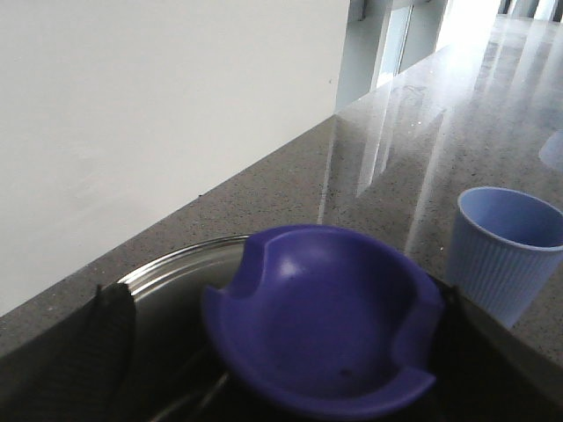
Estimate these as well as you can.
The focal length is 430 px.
### Which direction in the camera image, right or left, would you advise sending the gripper so it ends up farther from the pale blue cup?
A. right
B. left
B

### Pushing the pale blue cup from its left side in the image, would it travel toward the edge or the middle of the photo?
A. the middle
B. the edge
B

